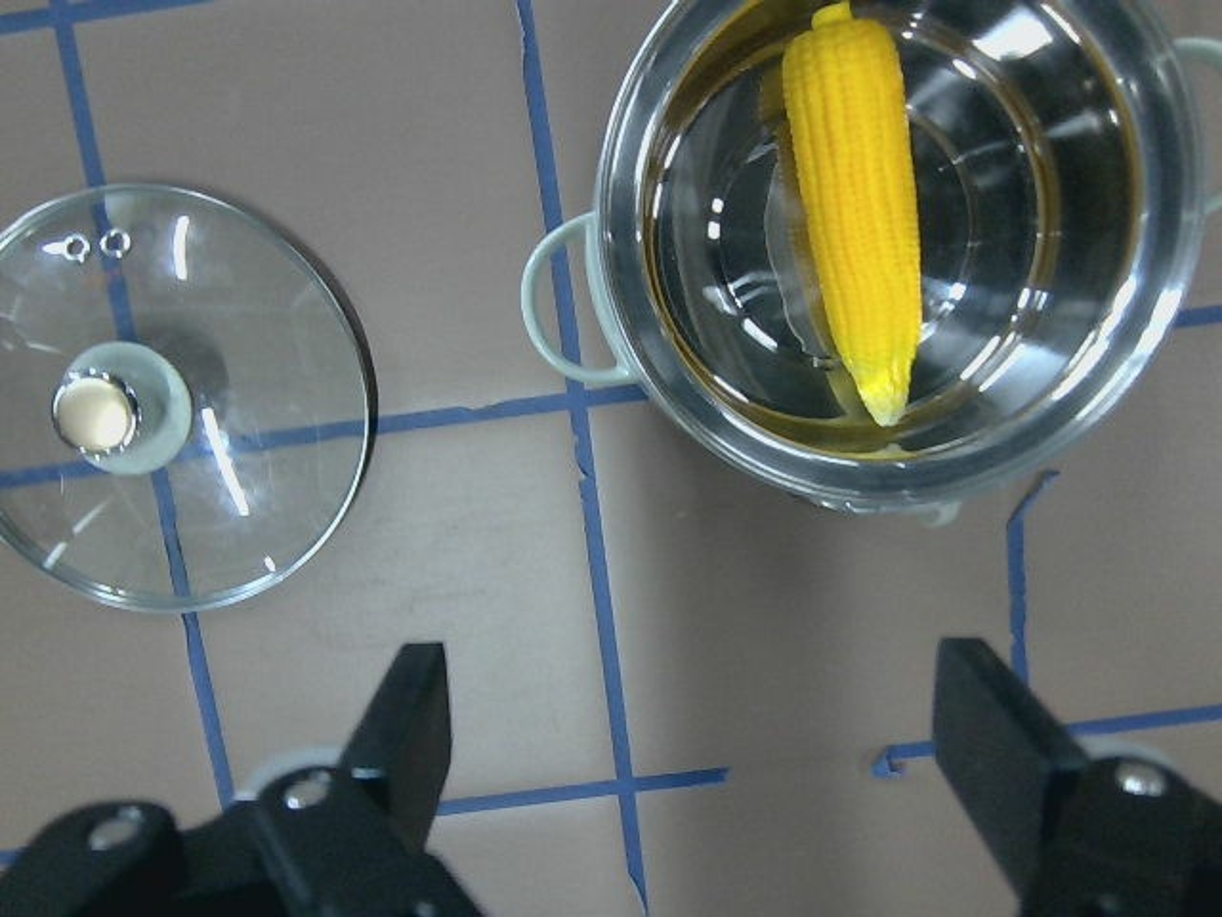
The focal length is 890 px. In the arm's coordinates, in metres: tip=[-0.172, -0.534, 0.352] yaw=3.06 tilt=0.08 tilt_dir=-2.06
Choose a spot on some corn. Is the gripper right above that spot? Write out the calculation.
Corn: pixel (842, 77)
Where the gripper would land: (642, 443)
Gap right in the picture ≈ 0.084 m
Gap up in the picture ≈ 0.166 m
Picture right, in the arm's axes = (cos(yaw), sin(yaw)) = (cos(3.06), sin(3.06)) = (-0.997, 0.082)
Picture up, in the arm's axes = (-sin(yaw), cos(yaw)) = (-0.082, -0.997)
Move = gap right * picture right + gap up * picture up = 0.084 * (-0.997, 0.082) + 0.166 * (-0.082, -0.997) = (-0.097, -0.159) m
Goal = tip + move = (-0.172, -0.534) + (-0.097, -0.159) = (-0.269, -0.693) m
Length of the move = sqrt((-0.097)^2 + (-0.159)^2) = 0.186 m
Lined up (within 0.02 m)? 0.186 >= 0.02, so no
